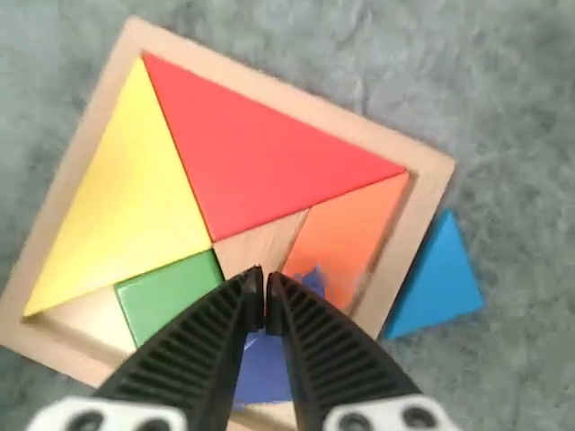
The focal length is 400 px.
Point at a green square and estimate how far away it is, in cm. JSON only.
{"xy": [172, 301], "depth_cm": 13.5}
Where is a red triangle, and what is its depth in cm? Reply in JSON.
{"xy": [261, 153], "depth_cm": 13.5}
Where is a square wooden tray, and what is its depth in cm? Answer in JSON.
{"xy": [431, 192], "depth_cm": 13.6}
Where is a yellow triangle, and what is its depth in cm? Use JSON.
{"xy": [127, 192], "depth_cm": 13.7}
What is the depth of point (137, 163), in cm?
13.7
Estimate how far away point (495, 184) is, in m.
0.145
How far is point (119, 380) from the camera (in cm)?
8.1
